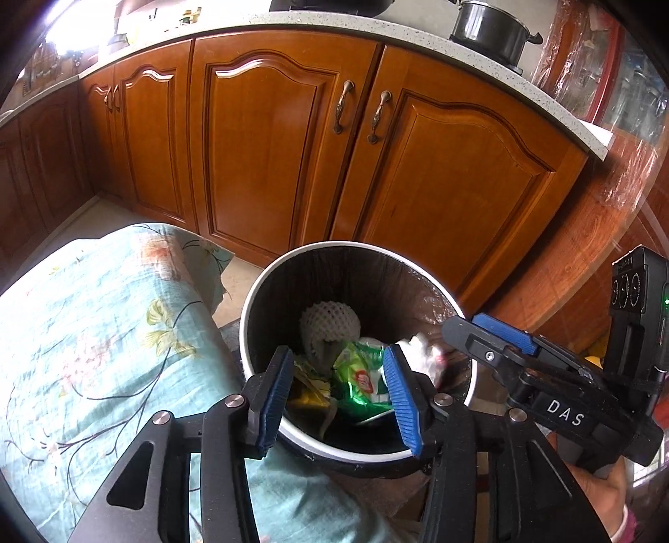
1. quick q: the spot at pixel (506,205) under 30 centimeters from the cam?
no
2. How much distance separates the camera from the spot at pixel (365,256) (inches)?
9.8 inches
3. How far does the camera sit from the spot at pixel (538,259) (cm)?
52.6 centimeters
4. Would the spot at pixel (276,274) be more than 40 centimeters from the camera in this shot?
no
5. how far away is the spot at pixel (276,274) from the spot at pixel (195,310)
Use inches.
3.6 inches
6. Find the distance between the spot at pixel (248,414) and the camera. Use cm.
7.4 centimeters
